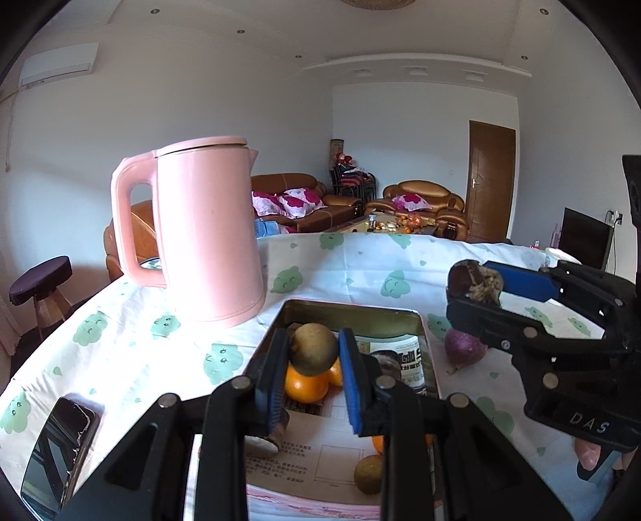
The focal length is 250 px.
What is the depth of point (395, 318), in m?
0.251
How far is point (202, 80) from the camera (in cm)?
185.7
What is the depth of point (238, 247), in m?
0.278
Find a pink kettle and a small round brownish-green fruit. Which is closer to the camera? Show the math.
Pink kettle: pixel (199, 181), depth ≈ 22.3 cm
Small round brownish-green fruit: pixel (315, 346), depth ≈ 11.2 cm
Compare the depths: 11.2 < 22.3
Answer: small round brownish-green fruit
